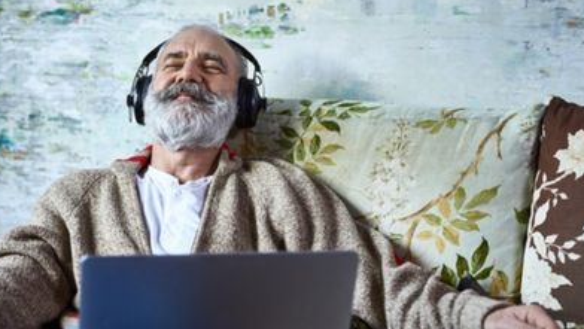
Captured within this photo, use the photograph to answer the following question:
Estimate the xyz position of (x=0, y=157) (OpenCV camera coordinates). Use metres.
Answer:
(-0.81, -0.02, 2.36)

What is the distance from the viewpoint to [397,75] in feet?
6.64

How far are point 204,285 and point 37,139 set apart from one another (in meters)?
1.50

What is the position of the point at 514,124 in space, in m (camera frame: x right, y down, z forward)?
(0.44, -0.08, 1.69)

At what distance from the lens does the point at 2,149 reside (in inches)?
93.0

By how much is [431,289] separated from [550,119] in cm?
43

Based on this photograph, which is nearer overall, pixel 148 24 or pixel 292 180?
pixel 292 180

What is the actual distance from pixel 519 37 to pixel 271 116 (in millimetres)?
586

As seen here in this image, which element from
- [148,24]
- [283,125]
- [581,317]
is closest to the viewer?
[581,317]

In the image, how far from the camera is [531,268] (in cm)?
158

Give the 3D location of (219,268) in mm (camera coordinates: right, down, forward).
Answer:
(-82, 118, 962)

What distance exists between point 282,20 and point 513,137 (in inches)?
27.2

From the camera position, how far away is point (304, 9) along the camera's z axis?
6.82 feet

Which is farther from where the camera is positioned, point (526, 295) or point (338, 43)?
point (338, 43)

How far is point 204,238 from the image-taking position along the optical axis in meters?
1.62

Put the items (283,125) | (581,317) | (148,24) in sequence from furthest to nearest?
1. (148,24)
2. (283,125)
3. (581,317)

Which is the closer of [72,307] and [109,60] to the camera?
[72,307]

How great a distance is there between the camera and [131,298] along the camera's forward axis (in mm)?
955

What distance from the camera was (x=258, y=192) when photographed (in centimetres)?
171

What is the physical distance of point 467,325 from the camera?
1376 mm

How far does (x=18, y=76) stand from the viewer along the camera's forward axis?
2333 millimetres

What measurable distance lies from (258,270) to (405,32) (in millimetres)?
1163

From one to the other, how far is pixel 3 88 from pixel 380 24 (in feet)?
3.47
